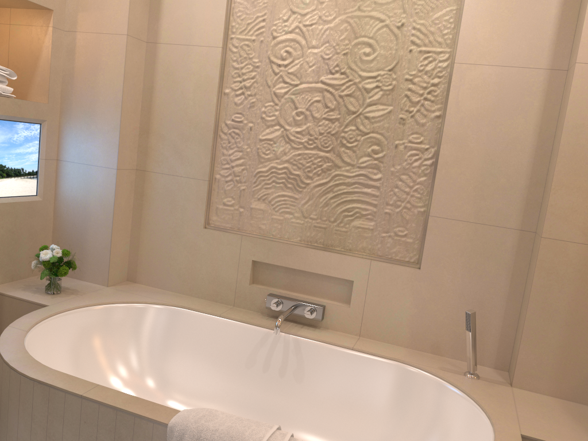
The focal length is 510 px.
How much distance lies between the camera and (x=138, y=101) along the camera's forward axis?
2.57 m

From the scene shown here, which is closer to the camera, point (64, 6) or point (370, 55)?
point (370, 55)

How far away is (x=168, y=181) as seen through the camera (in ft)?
8.49

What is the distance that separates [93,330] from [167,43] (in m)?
1.42

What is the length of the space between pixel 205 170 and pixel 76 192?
2.26ft

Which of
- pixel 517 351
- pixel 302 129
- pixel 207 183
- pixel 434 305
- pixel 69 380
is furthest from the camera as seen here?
pixel 207 183

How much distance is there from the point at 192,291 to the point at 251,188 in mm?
620

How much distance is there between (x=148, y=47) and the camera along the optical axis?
8.38 feet

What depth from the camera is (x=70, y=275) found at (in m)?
2.66

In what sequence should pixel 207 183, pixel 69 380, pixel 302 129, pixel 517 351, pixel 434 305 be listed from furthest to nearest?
pixel 207 183 > pixel 302 129 > pixel 434 305 > pixel 517 351 > pixel 69 380

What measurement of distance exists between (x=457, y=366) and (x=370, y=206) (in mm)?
773

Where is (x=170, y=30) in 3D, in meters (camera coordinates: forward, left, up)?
(2.50, 0.61, 0.94)

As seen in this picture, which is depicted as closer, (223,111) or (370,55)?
(370,55)

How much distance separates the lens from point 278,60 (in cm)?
237

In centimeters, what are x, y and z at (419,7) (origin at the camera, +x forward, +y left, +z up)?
(214, -53, 90)

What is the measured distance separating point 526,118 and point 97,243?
6.77ft

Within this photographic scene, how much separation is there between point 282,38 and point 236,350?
1.45 m

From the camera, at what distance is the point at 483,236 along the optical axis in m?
2.12

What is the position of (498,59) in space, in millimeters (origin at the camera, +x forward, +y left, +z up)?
(2041, -821, 646)

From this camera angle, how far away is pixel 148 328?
242cm

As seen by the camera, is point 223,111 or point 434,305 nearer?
point 434,305

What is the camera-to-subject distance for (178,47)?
8.19 ft

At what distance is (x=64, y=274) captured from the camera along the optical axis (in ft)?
7.69
